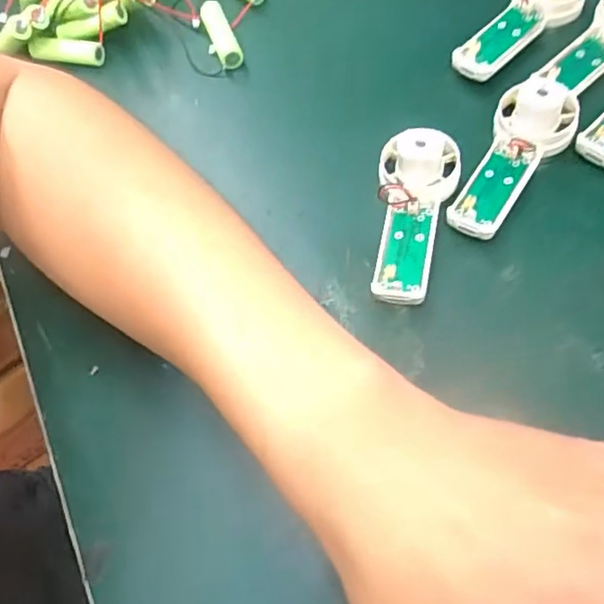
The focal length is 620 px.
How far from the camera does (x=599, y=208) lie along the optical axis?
30.0cm

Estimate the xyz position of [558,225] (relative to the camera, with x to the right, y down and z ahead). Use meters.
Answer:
(0.124, -0.037, 0.300)

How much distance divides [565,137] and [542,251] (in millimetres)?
63

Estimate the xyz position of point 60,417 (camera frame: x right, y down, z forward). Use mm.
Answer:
(-114, 54, 291)

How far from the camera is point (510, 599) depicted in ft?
0.544

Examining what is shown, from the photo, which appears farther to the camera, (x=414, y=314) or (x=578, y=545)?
(x=414, y=314)

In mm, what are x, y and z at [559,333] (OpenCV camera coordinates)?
(113, 14, 272)

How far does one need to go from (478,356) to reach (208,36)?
269mm

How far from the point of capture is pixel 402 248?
29.4 centimetres

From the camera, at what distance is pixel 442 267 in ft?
0.959

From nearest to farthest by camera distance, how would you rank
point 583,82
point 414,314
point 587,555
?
point 587,555, point 414,314, point 583,82

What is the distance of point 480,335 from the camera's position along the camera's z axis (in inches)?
10.93

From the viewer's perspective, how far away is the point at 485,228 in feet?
0.948

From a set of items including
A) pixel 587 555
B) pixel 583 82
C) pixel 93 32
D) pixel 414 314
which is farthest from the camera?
pixel 93 32

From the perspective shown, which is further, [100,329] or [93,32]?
[93,32]

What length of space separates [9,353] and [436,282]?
47.9cm

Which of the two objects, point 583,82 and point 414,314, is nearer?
point 414,314

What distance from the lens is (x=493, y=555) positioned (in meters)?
0.169

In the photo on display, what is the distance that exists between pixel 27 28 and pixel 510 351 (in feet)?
1.112

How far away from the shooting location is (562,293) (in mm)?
281

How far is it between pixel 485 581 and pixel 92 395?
0.652 ft

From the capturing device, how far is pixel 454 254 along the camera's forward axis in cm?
29.5

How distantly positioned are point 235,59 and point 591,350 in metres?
0.258
